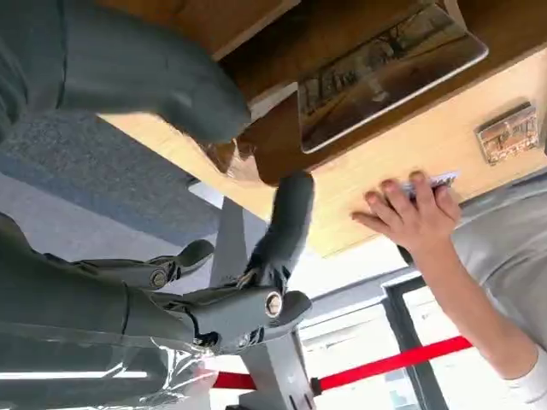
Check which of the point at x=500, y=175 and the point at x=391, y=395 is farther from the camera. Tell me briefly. The point at x=391, y=395, I'd say.
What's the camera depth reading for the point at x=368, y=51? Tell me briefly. I'd estimate 0.135 m.
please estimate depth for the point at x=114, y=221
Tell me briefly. Approximately 1.734 m.
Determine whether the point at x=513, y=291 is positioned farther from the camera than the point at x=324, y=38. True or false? True
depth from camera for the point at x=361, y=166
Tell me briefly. Somewhere near 0.430 m.
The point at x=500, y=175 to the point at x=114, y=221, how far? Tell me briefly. Approximately 1.628 m.
